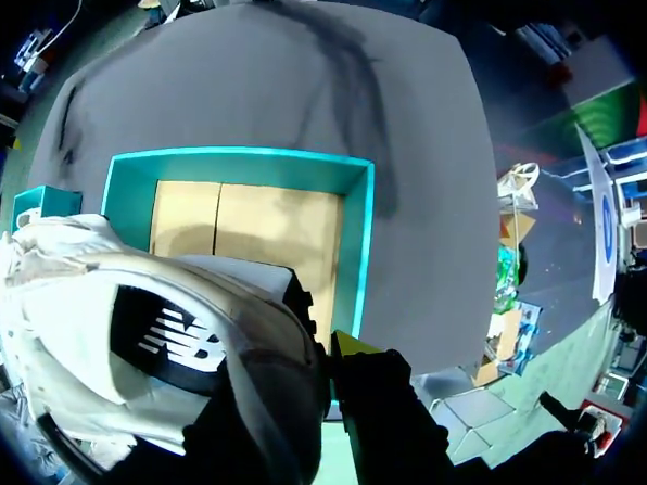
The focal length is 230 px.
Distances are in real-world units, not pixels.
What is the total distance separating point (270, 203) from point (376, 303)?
248 millimetres

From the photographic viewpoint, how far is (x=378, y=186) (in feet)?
1.290

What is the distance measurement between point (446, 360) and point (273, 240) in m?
0.438

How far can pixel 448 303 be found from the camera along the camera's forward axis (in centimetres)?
40.3

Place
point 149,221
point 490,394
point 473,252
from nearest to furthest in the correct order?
point 149,221 → point 473,252 → point 490,394

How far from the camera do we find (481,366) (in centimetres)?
103.7

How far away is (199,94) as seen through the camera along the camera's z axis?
363 mm

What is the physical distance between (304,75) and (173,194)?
0.351m

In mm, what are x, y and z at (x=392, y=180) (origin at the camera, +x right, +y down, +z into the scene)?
(125, -113, 396)

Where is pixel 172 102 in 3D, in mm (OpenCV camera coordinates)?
(-336, -313, 356)

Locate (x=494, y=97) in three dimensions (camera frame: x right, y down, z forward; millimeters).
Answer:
(1514, -1310, 1299)

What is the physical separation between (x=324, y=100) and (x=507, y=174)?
949mm

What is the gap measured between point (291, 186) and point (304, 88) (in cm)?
22.3

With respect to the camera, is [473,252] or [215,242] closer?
[215,242]

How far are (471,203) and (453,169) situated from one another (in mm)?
82

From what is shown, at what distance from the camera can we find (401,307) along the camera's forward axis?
1.286ft

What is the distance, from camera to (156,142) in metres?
0.353

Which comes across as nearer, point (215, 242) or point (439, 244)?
point (215, 242)

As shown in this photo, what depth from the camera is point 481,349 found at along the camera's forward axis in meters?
0.413

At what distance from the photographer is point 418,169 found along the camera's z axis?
1.321 feet

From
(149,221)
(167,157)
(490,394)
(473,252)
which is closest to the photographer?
(167,157)

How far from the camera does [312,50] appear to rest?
0.388m

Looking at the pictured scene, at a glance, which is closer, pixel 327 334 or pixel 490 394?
pixel 327 334
